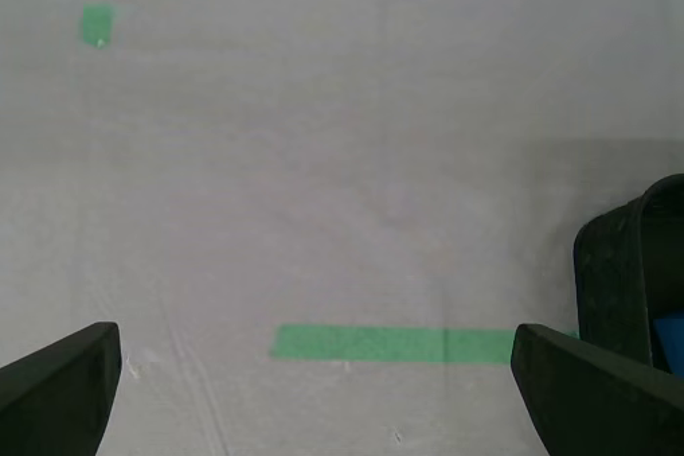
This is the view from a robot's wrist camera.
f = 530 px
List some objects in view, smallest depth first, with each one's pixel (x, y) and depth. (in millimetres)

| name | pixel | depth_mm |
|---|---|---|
| green tape strip | [292, 340] | 289 |
| green tape strip | [97, 20] | 312 |

